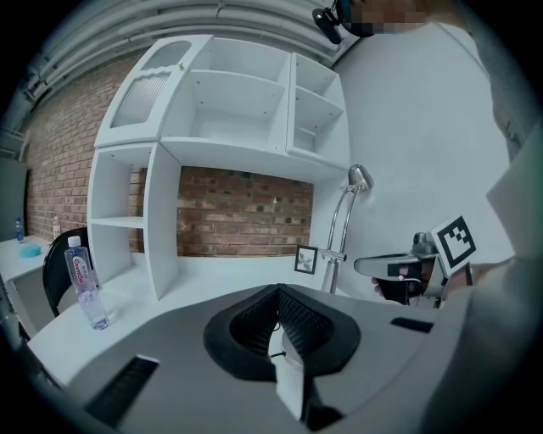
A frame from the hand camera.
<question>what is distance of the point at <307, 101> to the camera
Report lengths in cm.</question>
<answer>43.4 cm</answer>
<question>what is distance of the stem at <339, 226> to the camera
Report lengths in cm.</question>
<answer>52.1 cm</answer>
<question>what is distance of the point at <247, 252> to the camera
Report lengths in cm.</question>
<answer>67.9 cm</answer>
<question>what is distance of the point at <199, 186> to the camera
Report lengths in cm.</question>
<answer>57.9 cm</answer>
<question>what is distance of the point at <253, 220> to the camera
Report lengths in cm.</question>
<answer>67.8 cm</answer>
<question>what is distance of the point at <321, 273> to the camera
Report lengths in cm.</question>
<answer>61.6 cm</answer>
